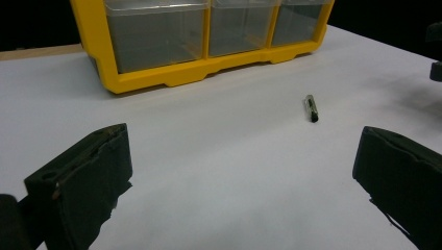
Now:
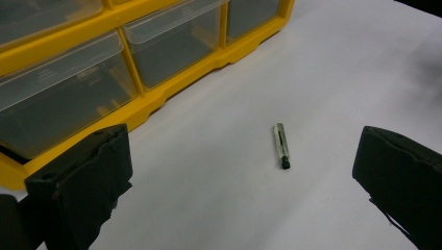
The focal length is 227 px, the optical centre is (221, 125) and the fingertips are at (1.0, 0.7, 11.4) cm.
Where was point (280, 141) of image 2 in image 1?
[310, 105]
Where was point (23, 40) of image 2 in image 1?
out of view
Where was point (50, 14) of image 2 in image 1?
out of view
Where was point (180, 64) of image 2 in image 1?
[236, 46]
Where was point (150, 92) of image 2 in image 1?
[211, 58]
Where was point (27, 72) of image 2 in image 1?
out of view
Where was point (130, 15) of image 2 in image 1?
out of view
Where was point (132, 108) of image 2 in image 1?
[196, 64]
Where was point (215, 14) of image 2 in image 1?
[267, 16]
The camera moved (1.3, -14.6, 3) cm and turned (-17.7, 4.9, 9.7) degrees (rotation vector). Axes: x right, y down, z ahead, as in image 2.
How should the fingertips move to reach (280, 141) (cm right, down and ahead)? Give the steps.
Match in image 1: (310, 105)
Lens distortion: small
With the camera's turn undone = (310, 105) rotated by (17.7, -4.9, -9.7) degrees = (284, 17)
Parallax in y = 17 - 141 = -124 px
Pixels from centre = 17 - 125 = -108 px
Depth = (focal length · move down - pixels from centre · move ahead) / parallax = (227 · (-14.6) - (-108) · 3) / (-124) = (-3314.2 - (-324)) / (-124) = -2990.2 / (-124) = 24.1 cm
Right of the camera = (x - centre x) · depth / focal length = (280 - 221) · 24.1 / 227 = 6.3 cm
Down from the camera = (y - centre y) · depth / focal length = (141 - 125) · 24.1 / 227 = 1.7 cm
From the fingertips = (right, down, depth) - fingertips = (6.3, 1.7, 24.1) - (1.0, 0.7, 11.4) = (5.3, 1.0, 12.7) cm
Between the fingers? no
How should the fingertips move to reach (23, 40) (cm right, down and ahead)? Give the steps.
Match in image 1: out of view, so can't triangulate
Depth ≈ 13.9 cm
Right of the camera = (x - centre x) · depth / focal length = (23 - 221) · 13.9 / 227 = -12.1 cm
Down from the camera = (y - centre y) · depth / focal length = (40 - 125) · 13.9 / 227 = -5.2 cm
From the fingertips = (right, down, depth) - fingertips = (-12.1, -5.2, 13.9) - (1.0, 0.7, 11.4) = (-13.1, -5.9, 2.5) cm
Between the fingers? no
